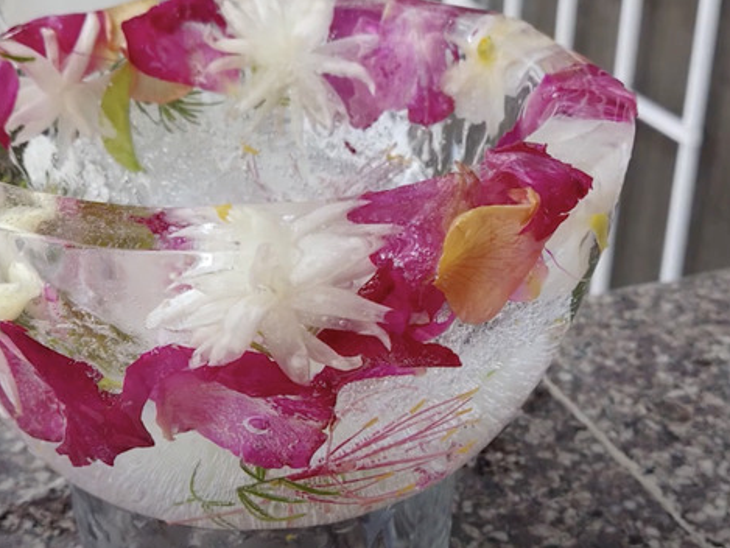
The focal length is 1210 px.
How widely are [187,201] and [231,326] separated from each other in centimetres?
22

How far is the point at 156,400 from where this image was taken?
0.35 metres

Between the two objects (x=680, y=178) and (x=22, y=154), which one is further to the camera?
(x=680, y=178)

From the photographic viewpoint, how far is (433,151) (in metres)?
0.53

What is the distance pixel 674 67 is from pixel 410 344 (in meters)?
1.10

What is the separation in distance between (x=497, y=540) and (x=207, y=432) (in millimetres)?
216

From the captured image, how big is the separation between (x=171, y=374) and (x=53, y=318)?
40mm

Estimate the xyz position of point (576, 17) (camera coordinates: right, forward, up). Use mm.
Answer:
(267, 1547, 324)

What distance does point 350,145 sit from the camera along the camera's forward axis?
550mm

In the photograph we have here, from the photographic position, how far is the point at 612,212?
0.41 metres

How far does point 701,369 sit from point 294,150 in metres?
0.25

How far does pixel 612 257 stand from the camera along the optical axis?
1.60 meters

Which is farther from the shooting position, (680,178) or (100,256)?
(680,178)

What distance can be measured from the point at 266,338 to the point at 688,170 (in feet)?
3.60

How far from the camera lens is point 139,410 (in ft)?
1.18

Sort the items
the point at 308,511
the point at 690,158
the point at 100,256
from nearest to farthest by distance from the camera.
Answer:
the point at 100,256, the point at 308,511, the point at 690,158

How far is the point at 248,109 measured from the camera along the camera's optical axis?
1.76ft

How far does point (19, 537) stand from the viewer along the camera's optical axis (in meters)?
0.53

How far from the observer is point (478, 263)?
0.35 m

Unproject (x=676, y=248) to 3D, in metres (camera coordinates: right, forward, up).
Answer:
(0.35, 1.41, 0.03)

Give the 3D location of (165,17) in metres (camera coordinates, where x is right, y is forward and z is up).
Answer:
(-0.09, 0.51, 0.11)

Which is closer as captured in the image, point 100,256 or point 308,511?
point 100,256

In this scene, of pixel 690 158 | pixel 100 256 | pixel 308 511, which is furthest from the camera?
pixel 690 158
